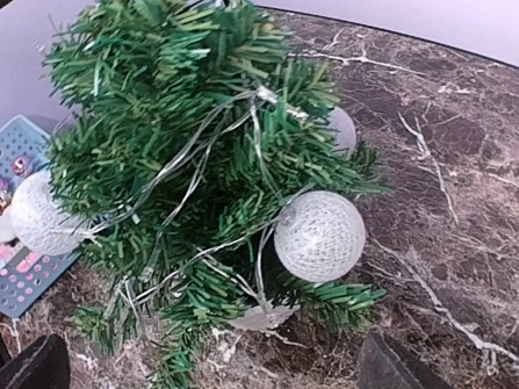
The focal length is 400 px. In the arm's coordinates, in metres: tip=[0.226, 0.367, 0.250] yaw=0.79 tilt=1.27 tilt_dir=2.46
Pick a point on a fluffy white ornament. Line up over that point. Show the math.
Fluffy white ornament: pixel (319, 232)
Going straight down, the gripper lands: below the picture
Error right in the picture ≈ 0.034 m
Error up in the picture ≈ 0.080 m
Picture right, in the arm's axes = (cos(yaw), sin(yaw)) = (cos(0.79), sin(0.79)) = (0.704, 0.710)
Picture up, in the arm's axes = (-sin(yaw), cos(yaw)) = (-0.710, 0.704)
Move = error right · picture right + error up · picture up = 0.034 · (0.704, 0.710) + 0.080 · (-0.710, 0.704) = (-0.033, 0.080) m
Target = tip + move = (0.226, 0.367) + (-0.033, 0.080) = (0.193, 0.447) m
Length of the move = √((-0.033)² + 0.080²) = 0.087 m
Lined up before the move (within 0.02 m)? 0.087 ≥ 0.02, so no
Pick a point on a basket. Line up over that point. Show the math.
Basket: pixel (9, 290)
Going straight down, the gripper lands: below the picture
Error right in the picture ≈ -0.303 m
Error up in the picture ≈ 0.151 m
Picture right, in the arm's axes = (cos(yaw), sin(yaw)) = (cos(0.79), sin(0.79)) = (0.704, 0.710)
Picture up, in the arm's axes = (-sin(yaw), cos(yaw)) = (-0.710, 0.704)
Move = error right · picture right + error up · picture up = -0.303 · (0.704, 0.710) + 0.151 · (-0.710, 0.704) = (-0.321, -0.109) m
Target = tip + move = (0.226, 0.367) + (-0.321, -0.109) = (-0.095, 0.258) m
Length of the move = √((-0.321)² + (-0.109)²) = 0.339 m
Lined up before the move (within 0.02 m)? 0.339 ≥ 0.02, so no
